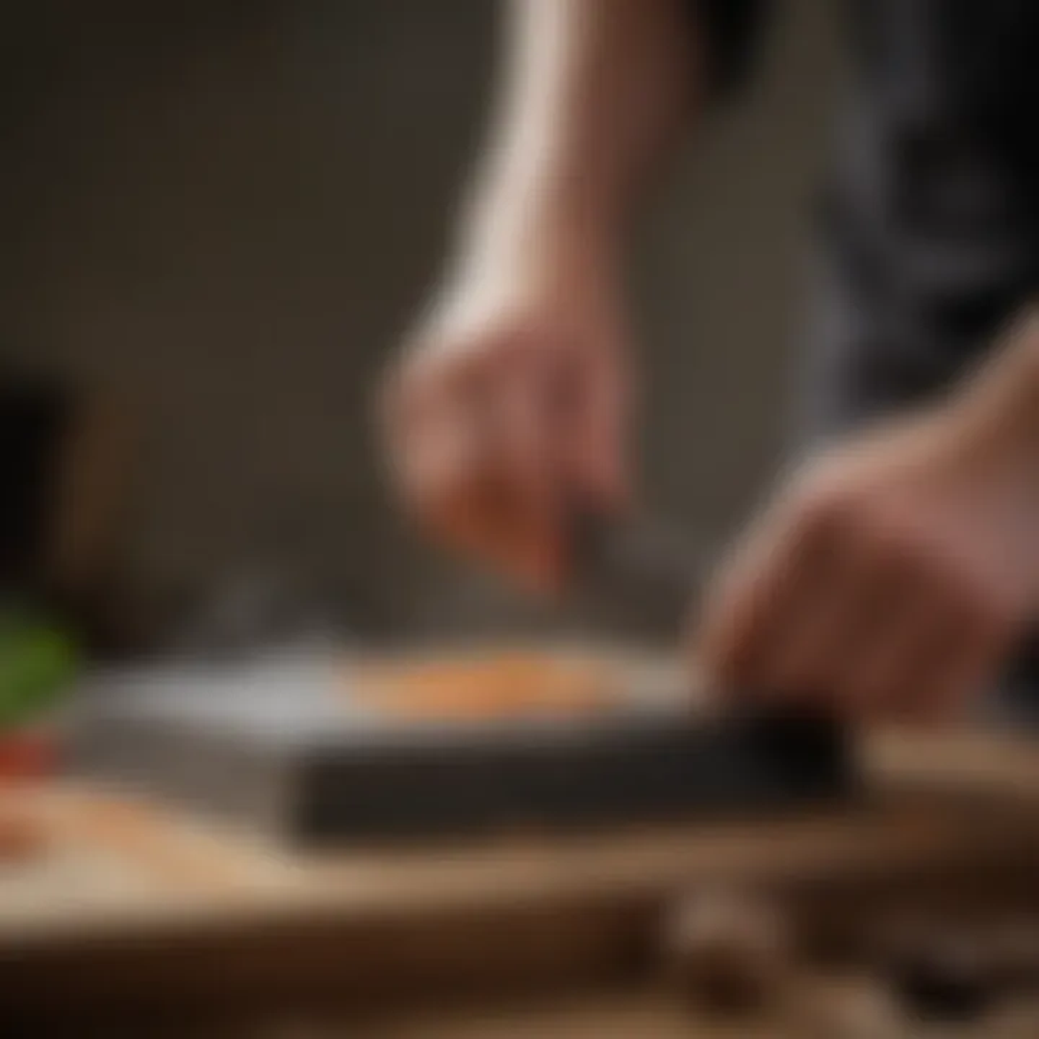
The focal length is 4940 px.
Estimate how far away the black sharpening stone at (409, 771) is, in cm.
154.2
